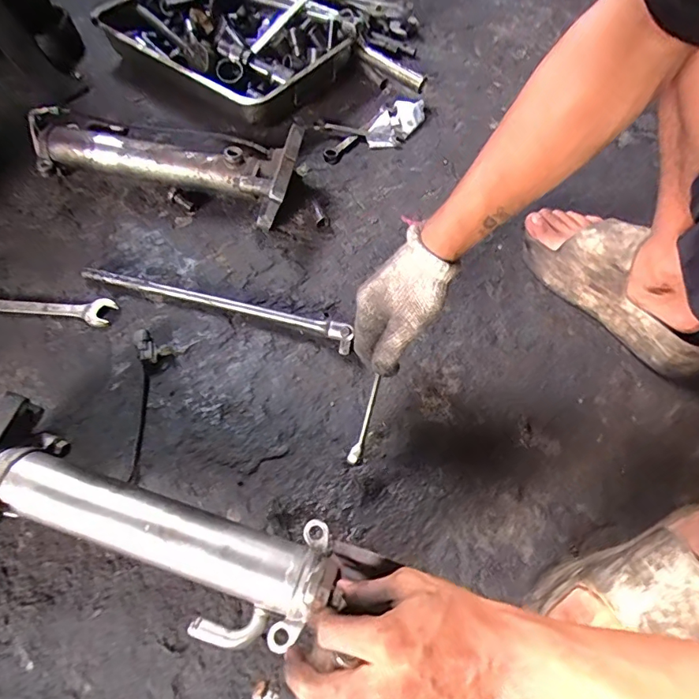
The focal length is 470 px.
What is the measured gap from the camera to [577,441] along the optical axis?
527 millimetres

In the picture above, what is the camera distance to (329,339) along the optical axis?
56.8cm

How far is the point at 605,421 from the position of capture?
542 mm

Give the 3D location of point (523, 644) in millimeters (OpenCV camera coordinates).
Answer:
(106, 180, 285)

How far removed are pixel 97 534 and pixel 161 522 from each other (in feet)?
0.182

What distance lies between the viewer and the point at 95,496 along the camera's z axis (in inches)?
15.79

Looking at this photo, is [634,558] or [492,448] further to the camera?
[492,448]

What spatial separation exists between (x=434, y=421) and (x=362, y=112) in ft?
1.889

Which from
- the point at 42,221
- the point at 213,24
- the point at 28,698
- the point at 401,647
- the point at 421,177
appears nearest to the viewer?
the point at 401,647

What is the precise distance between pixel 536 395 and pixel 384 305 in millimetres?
244

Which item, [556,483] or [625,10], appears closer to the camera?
[625,10]

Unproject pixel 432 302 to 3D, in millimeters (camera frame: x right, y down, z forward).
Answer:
(76, -43, 429)

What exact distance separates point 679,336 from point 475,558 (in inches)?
14.34

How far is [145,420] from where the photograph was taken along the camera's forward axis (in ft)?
1.677

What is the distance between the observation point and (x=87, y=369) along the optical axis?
53.7 cm

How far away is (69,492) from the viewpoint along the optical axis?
1.323 ft

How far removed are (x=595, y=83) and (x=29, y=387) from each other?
611 mm

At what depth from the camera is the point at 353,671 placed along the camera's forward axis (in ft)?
0.928

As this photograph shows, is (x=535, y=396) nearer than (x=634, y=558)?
No

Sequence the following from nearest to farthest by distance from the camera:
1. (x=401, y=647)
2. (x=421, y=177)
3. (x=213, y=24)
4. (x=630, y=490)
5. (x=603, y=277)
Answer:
(x=401, y=647) < (x=630, y=490) < (x=603, y=277) < (x=421, y=177) < (x=213, y=24)

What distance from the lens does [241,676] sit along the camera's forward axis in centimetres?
40.3

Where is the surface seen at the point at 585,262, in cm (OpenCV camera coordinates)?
(29.5, -10.9, 58.5)

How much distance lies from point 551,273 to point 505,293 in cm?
6.5
